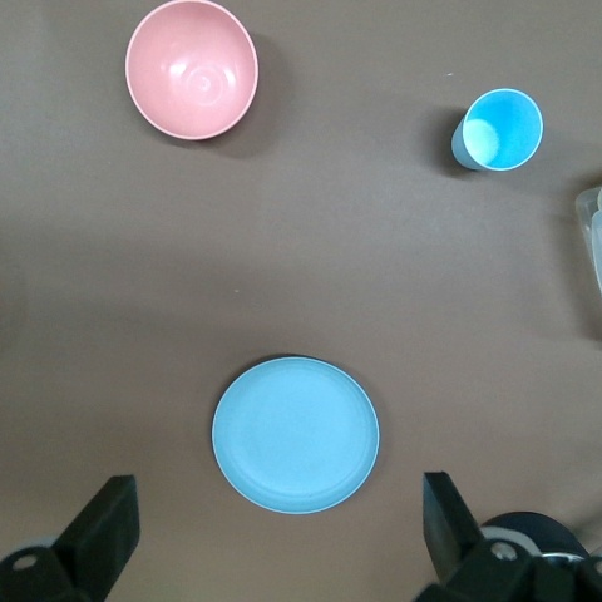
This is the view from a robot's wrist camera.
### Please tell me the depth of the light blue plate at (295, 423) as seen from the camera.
Approximately 0.600 m.

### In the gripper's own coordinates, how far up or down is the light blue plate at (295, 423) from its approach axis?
Down by 0.139 m.

